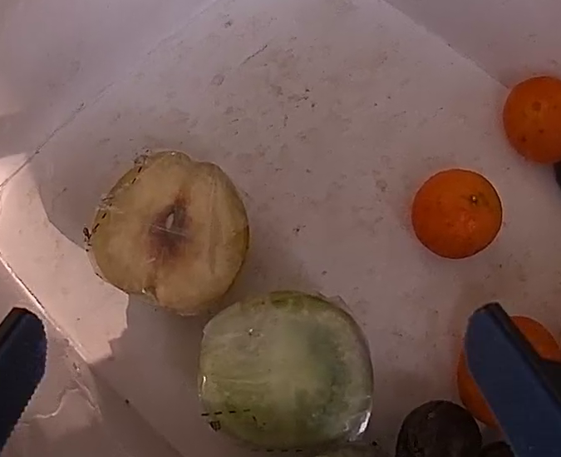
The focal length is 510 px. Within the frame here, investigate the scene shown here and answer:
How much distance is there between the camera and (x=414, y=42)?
254mm

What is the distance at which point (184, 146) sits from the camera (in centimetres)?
23.3

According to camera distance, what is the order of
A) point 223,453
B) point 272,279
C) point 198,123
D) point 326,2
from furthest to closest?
point 326,2 → point 198,123 → point 272,279 → point 223,453

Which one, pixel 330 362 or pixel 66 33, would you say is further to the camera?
pixel 66 33

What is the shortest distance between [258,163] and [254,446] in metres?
0.123

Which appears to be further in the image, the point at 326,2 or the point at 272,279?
the point at 326,2

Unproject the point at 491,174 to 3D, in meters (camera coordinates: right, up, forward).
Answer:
(0.102, 0.024, 0.233)

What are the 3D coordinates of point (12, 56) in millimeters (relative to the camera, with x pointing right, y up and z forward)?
(-113, 70, 186)

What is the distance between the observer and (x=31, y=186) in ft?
0.735

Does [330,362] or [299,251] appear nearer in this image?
[330,362]

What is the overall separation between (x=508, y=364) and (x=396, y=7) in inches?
8.83

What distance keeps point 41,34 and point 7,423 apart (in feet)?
0.553

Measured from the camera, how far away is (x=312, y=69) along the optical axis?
0.248 metres

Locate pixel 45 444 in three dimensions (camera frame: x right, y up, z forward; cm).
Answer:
(-6.3, -6.1, 12.1)

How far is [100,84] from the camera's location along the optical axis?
0.237m

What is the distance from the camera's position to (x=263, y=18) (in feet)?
0.839

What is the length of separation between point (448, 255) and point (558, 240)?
6.6cm

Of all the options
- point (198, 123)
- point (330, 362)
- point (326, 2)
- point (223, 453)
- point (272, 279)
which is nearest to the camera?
point (330, 362)

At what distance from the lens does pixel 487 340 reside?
104 millimetres

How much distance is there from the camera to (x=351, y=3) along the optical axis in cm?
26.1

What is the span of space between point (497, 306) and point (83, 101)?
0.210 m

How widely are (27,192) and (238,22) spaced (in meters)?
0.139

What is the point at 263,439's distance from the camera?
0.555 feet
